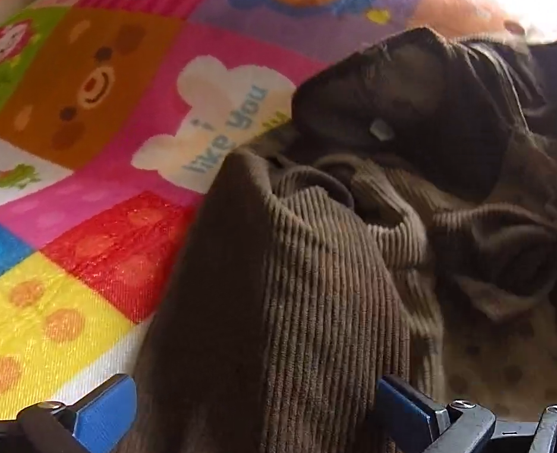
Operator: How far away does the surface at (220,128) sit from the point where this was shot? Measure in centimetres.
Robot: Around 39.0 centimetres.
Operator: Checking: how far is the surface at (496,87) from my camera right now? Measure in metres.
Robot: Somewhere near 0.239 metres.
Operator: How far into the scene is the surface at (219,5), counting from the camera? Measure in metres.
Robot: Depth: 0.420 metres.
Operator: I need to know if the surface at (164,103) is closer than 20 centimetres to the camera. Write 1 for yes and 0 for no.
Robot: 0
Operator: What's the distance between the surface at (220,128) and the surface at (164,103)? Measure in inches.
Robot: I'd say 2.6 inches.
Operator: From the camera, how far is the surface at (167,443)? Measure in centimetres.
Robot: Somewhere near 15.7 centimetres.
